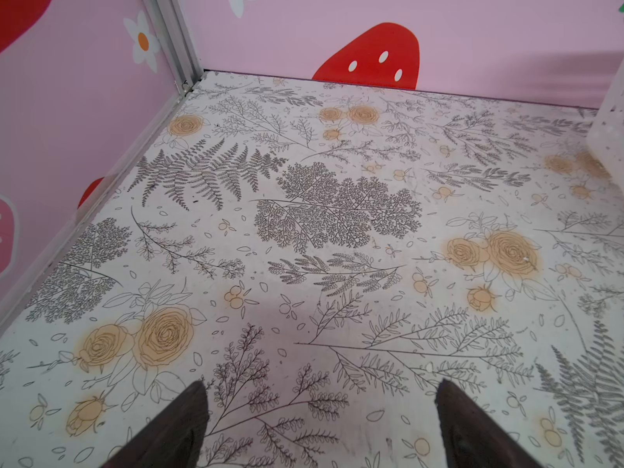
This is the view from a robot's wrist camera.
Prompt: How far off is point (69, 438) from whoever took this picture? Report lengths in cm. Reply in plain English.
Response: In this image, the depth of point (69, 438) is roughly 15.6 cm.

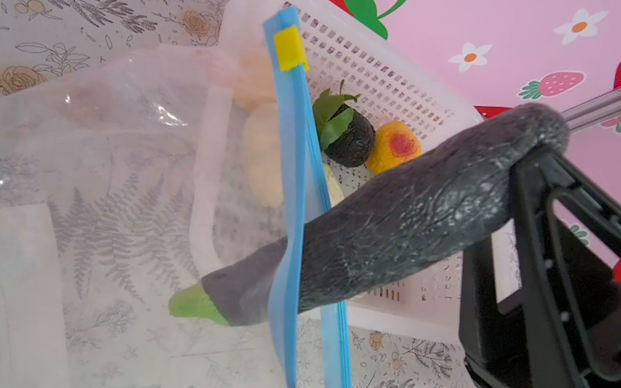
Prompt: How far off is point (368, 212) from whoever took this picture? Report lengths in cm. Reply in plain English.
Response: In this image, the depth of point (368, 212) is roughly 12.9 cm.

